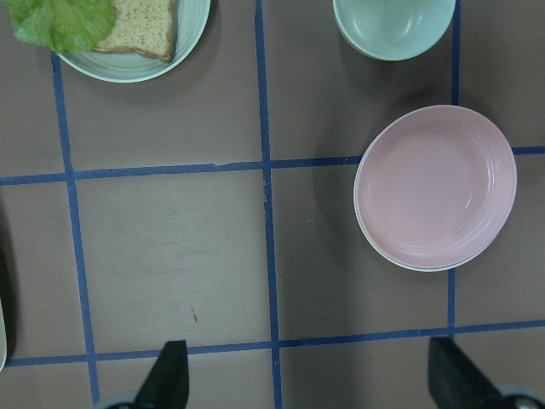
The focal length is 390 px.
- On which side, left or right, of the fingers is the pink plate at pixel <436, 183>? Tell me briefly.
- Easy: right.
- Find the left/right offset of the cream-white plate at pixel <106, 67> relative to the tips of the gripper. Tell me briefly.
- Something like 21.3 centimeters to the left.
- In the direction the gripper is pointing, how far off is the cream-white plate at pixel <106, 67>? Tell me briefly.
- Roughly 32.5 centimeters.
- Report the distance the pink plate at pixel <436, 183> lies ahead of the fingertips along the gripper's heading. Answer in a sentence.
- It's 35.8 centimeters.
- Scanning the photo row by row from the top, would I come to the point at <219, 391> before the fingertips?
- No.
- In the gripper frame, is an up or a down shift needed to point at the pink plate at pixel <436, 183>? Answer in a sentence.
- Shift up.
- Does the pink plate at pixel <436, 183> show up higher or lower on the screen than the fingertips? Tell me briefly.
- The pink plate at pixel <436, 183> is higher in the photo.
